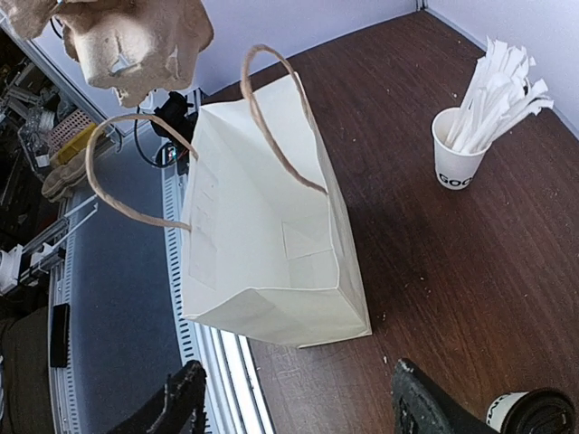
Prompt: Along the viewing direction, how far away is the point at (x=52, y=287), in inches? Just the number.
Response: 25.4

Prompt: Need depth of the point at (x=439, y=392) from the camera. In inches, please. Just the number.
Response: 2.6

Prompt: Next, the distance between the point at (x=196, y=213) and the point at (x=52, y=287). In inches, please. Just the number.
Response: 28.8

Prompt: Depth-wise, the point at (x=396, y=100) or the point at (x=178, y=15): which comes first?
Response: point at (x=178, y=15)

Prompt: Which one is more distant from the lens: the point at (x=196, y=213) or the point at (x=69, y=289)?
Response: point at (x=69, y=289)

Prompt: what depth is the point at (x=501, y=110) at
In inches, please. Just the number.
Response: 9.9

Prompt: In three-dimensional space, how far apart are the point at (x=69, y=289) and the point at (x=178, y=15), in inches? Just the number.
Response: 29.5

